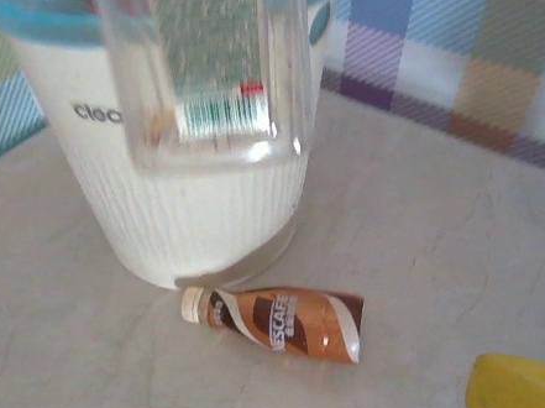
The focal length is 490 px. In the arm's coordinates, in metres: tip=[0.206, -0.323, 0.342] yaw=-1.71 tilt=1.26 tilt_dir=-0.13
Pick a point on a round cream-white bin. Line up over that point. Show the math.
Round cream-white bin: pixel (188, 228)
Spot straight below the gripper: below the picture
Gap right in the picture ≈ -0.040 m
Gap up in the picture ≈ 0.235 m
Picture right, in the arm's axes = (cos(yaw), sin(yaw)) = (cos(-1.71), sin(-1.71)) = (-0.139, -0.990)
Picture up, in the arm's axes = (-sin(yaw), cos(yaw)) = (0.990, -0.139)
Move = gap right · picture right + gap up · picture up = -0.040 · (-0.139, -0.990) + 0.235 · (0.990, -0.139) = (0.238, 0.007) m
Goal = tip + move = (0.206, -0.323) + (0.238, 0.007) = (0.444, -0.316) m
Length of the move = √(0.238² + 0.007²) = 0.238 m
Lined up before the move (within 0.02 m)? 0.238 ≥ 0.02, so no
